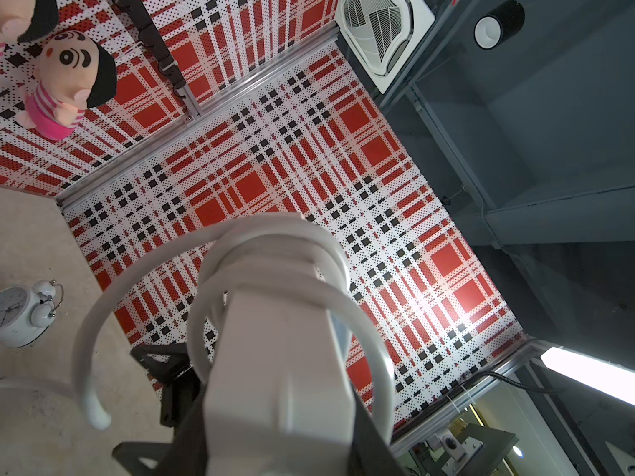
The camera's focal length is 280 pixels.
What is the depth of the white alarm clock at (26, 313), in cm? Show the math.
Actual size ≈ 8.7 cm
Edges: (2, 290), (44, 330)
Apparent size = √((44 - 2)² + (330 - 290)²) = 58 px
Distance from the camera = focal length × actual size / apparent size = 280 × 8.7 / 58 = 42.0 cm
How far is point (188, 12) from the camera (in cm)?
55.5
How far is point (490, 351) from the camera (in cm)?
79.4
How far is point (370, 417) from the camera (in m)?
0.07
